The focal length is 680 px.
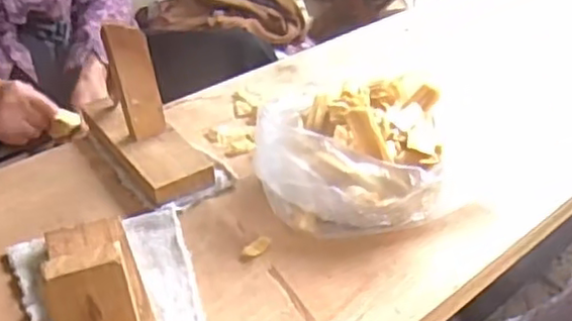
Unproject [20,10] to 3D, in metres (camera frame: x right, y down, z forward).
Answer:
(-0.346, -0.195, 0.936)

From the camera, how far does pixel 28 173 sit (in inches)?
25.76

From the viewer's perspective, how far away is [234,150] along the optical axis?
0.695 metres

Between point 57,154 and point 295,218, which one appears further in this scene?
point 57,154

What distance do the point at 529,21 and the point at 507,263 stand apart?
21.37 inches

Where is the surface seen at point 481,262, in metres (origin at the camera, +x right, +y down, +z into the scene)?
(0.164, 0.086, 0.553)

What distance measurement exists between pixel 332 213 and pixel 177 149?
172mm

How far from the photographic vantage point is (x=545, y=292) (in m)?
1.198

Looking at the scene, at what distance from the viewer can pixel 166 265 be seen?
546 millimetres

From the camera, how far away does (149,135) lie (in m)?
0.659

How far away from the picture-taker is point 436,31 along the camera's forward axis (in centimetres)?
95.5

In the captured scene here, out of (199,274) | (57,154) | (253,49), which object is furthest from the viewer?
(253,49)

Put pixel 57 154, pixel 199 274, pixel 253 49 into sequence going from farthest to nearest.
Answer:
1. pixel 253 49
2. pixel 57 154
3. pixel 199 274

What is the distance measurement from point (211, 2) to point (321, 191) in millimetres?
862

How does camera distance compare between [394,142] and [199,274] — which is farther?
[394,142]

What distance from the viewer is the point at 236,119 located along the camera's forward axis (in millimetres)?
736

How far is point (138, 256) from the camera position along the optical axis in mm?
557

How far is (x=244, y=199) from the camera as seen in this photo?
62.5 centimetres

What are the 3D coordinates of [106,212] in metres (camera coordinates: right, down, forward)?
(-0.156, 0.046, 0.603)

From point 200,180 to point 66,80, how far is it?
1.488 ft

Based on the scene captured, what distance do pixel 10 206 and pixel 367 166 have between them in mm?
316

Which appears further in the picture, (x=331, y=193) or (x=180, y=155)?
(x=180, y=155)
